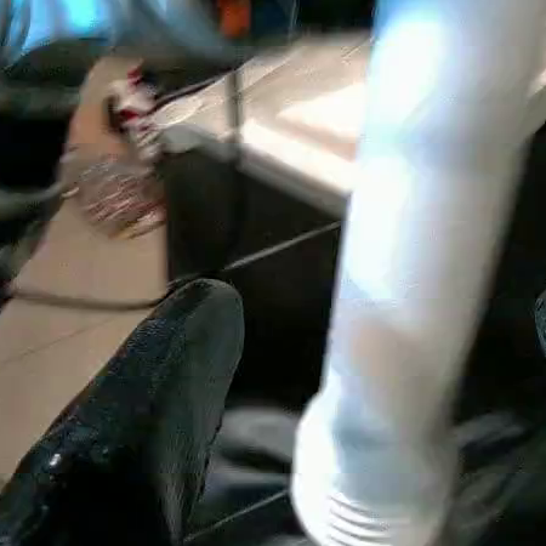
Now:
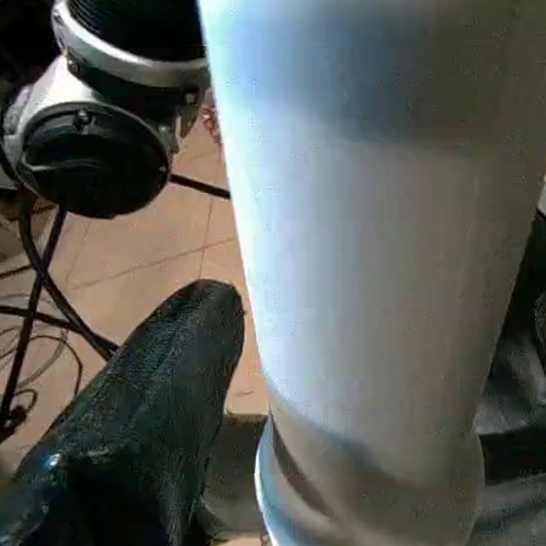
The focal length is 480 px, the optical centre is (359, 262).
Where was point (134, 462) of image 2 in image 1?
on the gripper
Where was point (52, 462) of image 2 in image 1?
on the gripper
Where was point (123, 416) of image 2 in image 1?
on the gripper
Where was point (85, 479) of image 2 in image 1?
on the gripper
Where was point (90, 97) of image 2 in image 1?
out of view
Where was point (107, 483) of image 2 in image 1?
on the gripper
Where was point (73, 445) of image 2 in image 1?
on the gripper
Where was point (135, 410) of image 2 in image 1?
on the gripper
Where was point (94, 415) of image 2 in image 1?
on the gripper
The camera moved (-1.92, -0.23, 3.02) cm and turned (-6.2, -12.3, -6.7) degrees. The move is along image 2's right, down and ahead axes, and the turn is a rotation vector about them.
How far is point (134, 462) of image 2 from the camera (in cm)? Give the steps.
Same point in image 1: it moves with the camera, so can't triangulate
Estimated depth ≈ 5.6 cm
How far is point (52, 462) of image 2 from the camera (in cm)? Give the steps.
Same point in image 1: it moves with the camera, so can't triangulate
Estimated depth ≈ 5.2 cm
